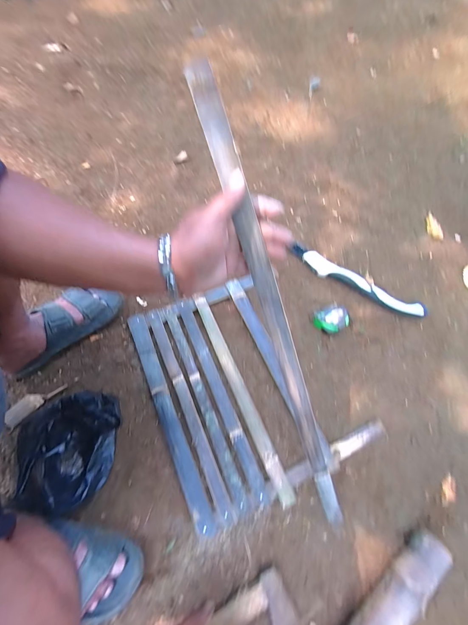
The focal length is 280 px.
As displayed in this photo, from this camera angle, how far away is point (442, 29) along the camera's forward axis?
1.365 m

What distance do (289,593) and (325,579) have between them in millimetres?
68

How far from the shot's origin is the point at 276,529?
0.519m

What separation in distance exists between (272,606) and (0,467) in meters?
0.553

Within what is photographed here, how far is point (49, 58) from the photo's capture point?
1.208 metres

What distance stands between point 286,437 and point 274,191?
28.44 inches

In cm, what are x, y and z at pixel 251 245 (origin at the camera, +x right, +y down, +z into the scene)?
(2.0, -7.8, 32.0)

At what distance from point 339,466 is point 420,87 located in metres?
1.507

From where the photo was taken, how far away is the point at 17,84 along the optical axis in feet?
3.660

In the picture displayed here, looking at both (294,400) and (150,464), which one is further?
(150,464)

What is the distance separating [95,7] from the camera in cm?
147.3

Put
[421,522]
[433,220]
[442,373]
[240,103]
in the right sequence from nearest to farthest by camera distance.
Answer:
[421,522], [442,373], [433,220], [240,103]

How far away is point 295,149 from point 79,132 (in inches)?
29.80

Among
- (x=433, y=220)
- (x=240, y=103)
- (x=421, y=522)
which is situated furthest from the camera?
(x=240, y=103)

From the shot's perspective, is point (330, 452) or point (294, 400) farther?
point (330, 452)

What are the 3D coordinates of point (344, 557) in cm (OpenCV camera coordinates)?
(20.1, 44.7, 50.4)

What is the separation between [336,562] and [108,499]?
43.5cm

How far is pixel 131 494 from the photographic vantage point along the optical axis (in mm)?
530

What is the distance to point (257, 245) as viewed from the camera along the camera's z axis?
0.319 metres

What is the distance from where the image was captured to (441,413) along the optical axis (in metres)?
0.616

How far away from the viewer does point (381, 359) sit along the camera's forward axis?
0.670m

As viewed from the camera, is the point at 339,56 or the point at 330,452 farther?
the point at 339,56

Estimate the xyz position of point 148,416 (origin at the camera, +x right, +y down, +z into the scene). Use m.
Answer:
(-0.183, 0.224, 0.591)
